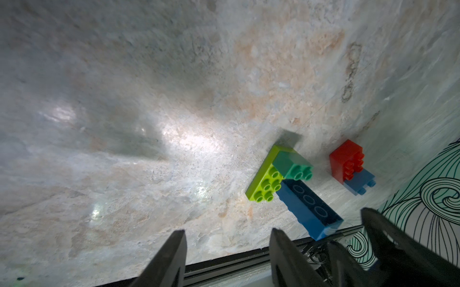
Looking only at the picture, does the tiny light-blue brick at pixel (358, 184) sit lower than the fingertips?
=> No.
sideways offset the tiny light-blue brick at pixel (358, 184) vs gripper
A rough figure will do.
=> 18 centimeters right, roughly.
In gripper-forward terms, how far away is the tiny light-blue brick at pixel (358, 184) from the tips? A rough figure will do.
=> About 11 centimeters, forward only.
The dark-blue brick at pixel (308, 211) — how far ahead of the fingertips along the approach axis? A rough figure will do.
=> About 5 centimeters along the axis.
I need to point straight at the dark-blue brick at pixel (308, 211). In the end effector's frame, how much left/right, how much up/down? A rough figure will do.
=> You'd move 8 centimeters right and 4 centimeters down.
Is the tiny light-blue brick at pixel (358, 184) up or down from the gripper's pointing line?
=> Move down.
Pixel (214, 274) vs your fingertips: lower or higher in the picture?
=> In the picture, pixel (214, 274) appears lower than the fingertips.
